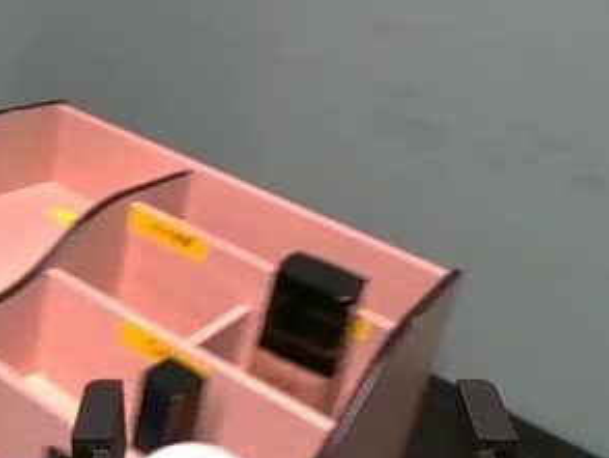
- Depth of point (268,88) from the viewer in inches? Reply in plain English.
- The distance between the lens and point (268,88) is 24.0 in.
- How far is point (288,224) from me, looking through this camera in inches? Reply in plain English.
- The z-distance from the camera to point (288,224) is 17.8 in.
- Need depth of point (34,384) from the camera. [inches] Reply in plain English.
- Measured from the camera, point (34,384) is 16.0 in away.
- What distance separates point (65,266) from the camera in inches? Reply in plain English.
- The estimated depth of point (65,266) from the camera is 15.8 in.
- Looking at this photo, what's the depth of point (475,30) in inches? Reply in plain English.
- Point (475,30) is at a depth of 20.7 in.
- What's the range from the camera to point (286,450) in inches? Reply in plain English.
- Relative to the camera, point (286,450) sits at a depth of 13.6 in.
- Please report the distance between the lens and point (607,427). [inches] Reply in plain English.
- The z-distance from the camera to point (607,427) is 22.0 in.
